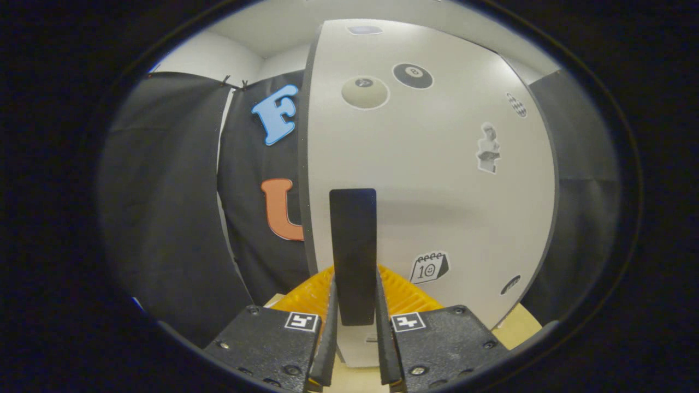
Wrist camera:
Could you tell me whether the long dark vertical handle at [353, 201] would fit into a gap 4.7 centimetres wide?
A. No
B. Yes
B
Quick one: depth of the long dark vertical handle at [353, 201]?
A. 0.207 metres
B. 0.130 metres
B
